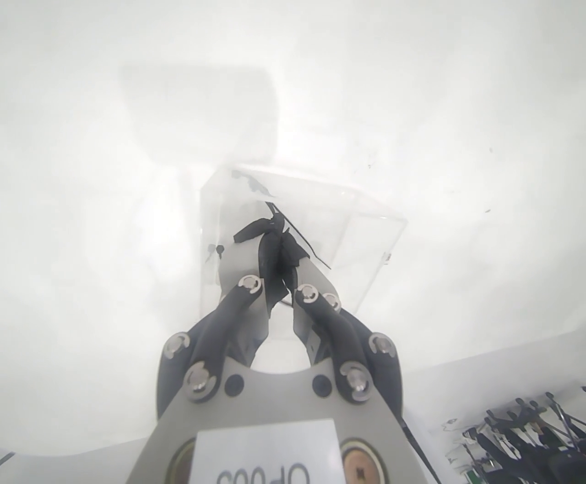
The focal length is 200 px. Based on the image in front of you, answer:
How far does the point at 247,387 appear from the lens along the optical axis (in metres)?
0.061

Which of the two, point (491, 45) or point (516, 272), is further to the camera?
point (516, 272)

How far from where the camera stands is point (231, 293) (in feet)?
0.290

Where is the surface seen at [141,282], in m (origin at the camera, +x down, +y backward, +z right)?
(0.031, -0.150, -0.103)

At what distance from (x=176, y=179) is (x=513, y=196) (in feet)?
0.765

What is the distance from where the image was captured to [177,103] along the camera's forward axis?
0.100 metres

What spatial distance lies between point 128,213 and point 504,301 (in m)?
0.351

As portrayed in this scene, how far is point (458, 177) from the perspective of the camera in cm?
13.7

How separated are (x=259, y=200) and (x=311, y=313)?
7.6 cm

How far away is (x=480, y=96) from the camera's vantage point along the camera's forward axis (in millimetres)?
114

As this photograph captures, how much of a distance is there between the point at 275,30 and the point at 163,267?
5.88 inches

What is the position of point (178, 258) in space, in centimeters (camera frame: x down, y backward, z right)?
(1.2, -14.3, -7.3)

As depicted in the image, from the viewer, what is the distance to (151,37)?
88mm

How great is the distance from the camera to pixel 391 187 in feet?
0.443

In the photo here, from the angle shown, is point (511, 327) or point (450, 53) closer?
point (450, 53)

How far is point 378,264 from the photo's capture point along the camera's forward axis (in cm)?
16.8

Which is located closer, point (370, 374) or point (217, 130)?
point (370, 374)
